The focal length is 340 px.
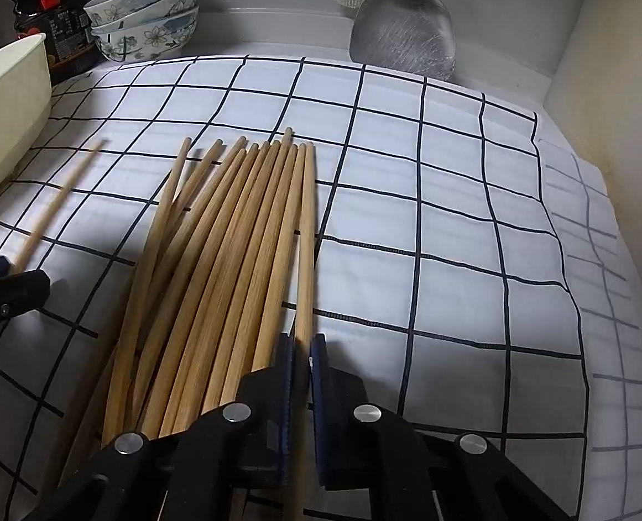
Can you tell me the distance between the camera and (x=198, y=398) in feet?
0.35

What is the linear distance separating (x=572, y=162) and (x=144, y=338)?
0.31 metres

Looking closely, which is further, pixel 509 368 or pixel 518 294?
pixel 518 294

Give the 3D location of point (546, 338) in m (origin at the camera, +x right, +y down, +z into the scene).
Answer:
(0.108, 0.036, 0.133)

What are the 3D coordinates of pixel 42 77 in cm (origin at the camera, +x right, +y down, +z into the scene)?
(-22.6, -15.5, 17.8)

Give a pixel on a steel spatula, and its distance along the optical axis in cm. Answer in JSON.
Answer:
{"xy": [401, 25], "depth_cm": 22.7}

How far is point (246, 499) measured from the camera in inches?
3.63

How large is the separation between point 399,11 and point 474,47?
0.14m

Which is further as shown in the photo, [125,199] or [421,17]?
[421,17]

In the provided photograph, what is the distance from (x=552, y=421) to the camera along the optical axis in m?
0.11

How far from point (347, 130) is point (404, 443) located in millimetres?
195

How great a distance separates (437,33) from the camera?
23.0cm

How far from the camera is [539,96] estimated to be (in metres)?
0.31

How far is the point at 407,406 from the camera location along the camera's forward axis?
0.384 ft

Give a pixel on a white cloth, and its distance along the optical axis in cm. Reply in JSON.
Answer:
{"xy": [436, 201], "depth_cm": 18.2}

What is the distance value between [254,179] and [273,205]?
2.4 cm

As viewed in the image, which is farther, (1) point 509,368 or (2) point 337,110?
(2) point 337,110

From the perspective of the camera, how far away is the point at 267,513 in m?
0.09

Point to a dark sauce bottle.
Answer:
[45, 4]

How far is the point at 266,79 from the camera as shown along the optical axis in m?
0.23
